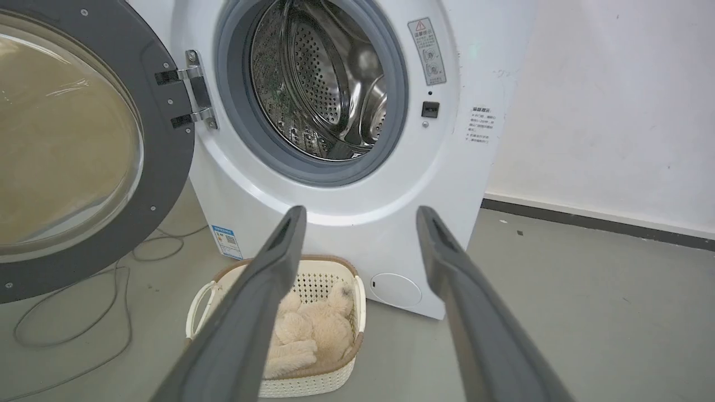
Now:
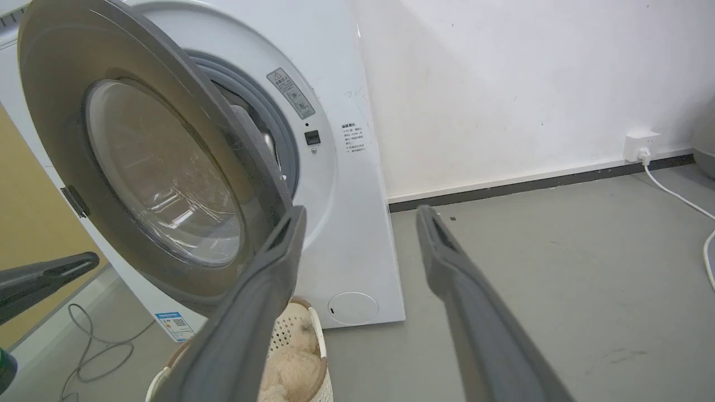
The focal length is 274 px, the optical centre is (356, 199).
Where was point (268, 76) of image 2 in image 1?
[409, 23]
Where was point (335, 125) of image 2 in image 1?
[466, 105]
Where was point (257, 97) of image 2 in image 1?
[387, 46]
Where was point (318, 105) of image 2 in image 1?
[455, 75]
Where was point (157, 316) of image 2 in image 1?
[213, 227]
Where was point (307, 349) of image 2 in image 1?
[343, 312]
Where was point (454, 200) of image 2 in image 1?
[528, 214]
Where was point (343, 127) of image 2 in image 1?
[473, 110]
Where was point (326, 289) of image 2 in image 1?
[377, 264]
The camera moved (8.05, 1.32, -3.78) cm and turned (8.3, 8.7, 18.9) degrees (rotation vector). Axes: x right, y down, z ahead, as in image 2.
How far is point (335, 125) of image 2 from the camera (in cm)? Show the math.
Same point in image 1: (466, 105)
Lens distortion: small
Without the rotation = (466, 105) rotated by (-8.3, -8.7, -18.9) degrees = (391, 128)
Parallax in x = 391 − 335 = 56 px
Pixels from centre = 391 − 356 = 35 px
Depth = (focal length × move right − pixels from centre × move ahead) ÷ parallax = (274 × 8.05 − 35 × (-3.78)) ÷ 56 = (2205.7 − (-132.3)) ÷ 56 = 2338 ÷ 56 = 41.8 cm
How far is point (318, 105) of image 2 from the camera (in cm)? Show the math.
Same point in image 1: (455, 75)
Lens distortion: small
Without the rotation = (455, 75) rotated by (-8.3, -8.7, -18.9) degrees = (372, 106)
Parallax in x = 372 − 318 = 54 px
Pixels from centre = 372 − 356 = 16 px
Depth = (focal length × move right − pixels from centre × move ahead) ÷ parallax = (274 × 8.05 − 16 × (-3.78)) ÷ 54 = (2205.7 − (-60.48)) ÷ 54 = 2266.18 ÷ 54 = 42.0 cm
